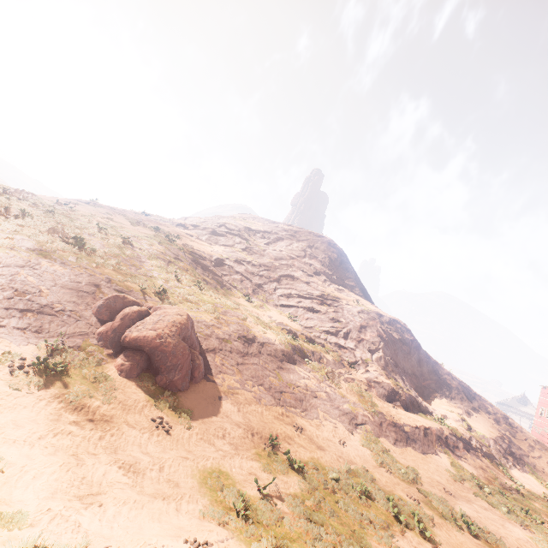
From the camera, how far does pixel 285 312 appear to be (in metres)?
27.9

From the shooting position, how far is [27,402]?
7.92 metres

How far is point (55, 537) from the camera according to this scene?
15.3 ft

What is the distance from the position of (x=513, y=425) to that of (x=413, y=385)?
14062mm

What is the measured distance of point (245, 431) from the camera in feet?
36.7

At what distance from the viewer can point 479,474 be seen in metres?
18.4

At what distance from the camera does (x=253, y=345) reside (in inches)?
682

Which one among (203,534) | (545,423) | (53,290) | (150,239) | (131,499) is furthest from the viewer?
(545,423)

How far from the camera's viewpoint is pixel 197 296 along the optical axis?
1925 cm

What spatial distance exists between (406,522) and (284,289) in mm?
23507

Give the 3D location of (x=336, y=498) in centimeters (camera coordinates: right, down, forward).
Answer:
(215, 779, 949)

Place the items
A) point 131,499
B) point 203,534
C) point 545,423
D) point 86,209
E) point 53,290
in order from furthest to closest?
point 545,423
point 86,209
point 53,290
point 131,499
point 203,534

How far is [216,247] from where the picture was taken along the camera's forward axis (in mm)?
34562

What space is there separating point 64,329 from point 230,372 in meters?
7.61

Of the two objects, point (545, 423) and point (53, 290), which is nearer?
point (53, 290)

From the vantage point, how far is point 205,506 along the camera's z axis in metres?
6.84

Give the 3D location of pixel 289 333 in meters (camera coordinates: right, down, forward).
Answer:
(1.34, 5.02, 23.12)

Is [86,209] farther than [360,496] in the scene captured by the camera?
Yes

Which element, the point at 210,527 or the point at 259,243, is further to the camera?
the point at 259,243

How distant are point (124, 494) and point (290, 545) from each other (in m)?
3.94

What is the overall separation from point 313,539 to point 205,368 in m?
8.39

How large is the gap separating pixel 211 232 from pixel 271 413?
29698 millimetres

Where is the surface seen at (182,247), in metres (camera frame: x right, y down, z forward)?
(-8.50, -2.43, 25.53)
